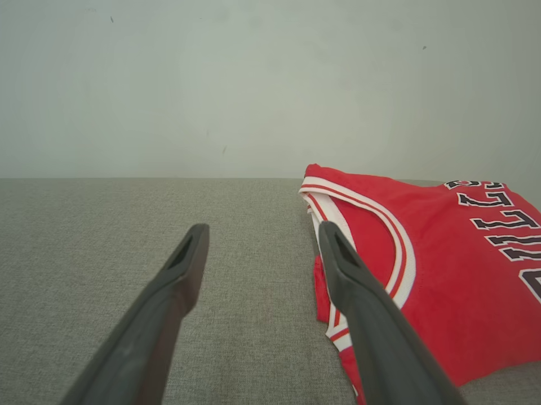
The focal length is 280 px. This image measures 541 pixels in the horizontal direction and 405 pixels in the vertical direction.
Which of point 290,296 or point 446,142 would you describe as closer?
point 290,296

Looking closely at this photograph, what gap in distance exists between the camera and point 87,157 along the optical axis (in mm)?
515

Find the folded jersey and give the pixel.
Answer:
(448,270)

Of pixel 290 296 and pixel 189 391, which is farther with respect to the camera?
pixel 290 296

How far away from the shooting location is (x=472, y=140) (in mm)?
485

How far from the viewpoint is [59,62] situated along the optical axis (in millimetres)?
444

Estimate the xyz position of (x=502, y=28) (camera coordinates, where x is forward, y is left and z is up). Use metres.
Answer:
(0.399, -0.351, 0.263)

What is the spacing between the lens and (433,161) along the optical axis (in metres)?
0.52

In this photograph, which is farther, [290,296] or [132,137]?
[132,137]

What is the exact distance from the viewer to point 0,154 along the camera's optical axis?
516 mm

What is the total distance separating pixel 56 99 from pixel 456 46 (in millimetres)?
667

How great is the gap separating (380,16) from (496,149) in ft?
1.02

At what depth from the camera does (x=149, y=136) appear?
497 mm

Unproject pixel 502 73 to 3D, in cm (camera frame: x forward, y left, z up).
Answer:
(42.7, -37.2, 20.7)

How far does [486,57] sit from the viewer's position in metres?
0.42

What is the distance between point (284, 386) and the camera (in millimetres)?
150

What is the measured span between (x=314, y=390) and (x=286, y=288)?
7.4 cm
